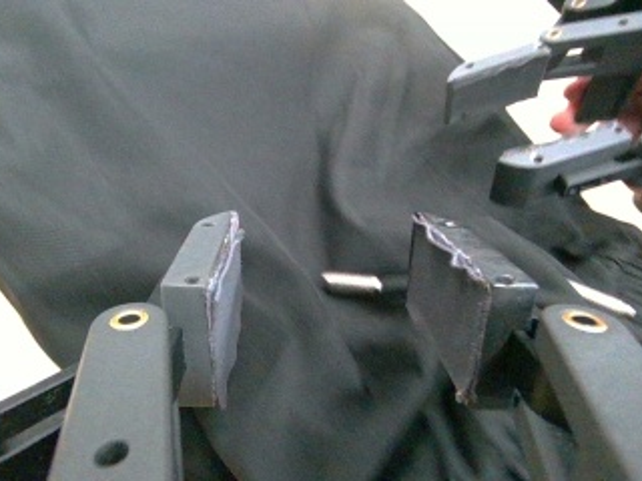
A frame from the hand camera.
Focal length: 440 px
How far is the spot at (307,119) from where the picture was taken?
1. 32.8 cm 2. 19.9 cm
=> 2. 19.9 cm
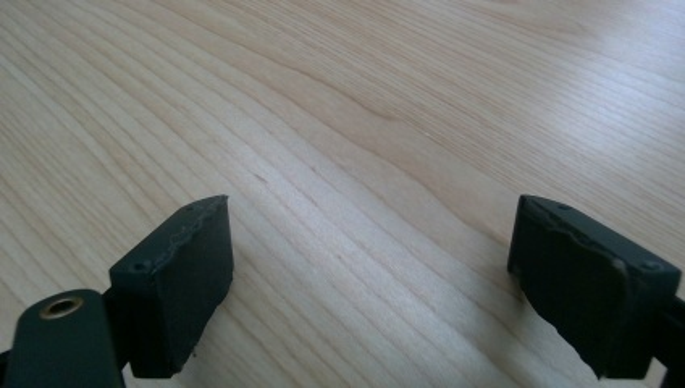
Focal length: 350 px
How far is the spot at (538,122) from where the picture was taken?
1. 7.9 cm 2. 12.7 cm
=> 2. 12.7 cm
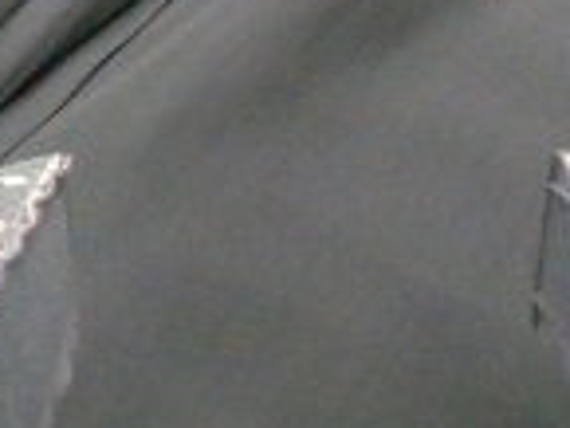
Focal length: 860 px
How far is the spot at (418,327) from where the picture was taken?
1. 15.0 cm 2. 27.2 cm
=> 1. 15.0 cm
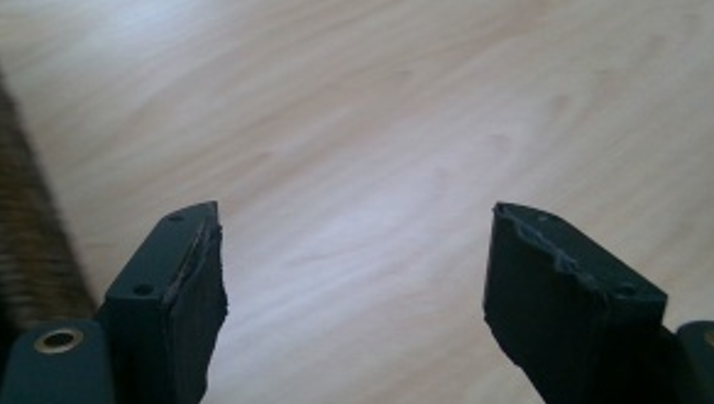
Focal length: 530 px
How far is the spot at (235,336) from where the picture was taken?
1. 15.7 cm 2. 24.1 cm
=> 2. 24.1 cm
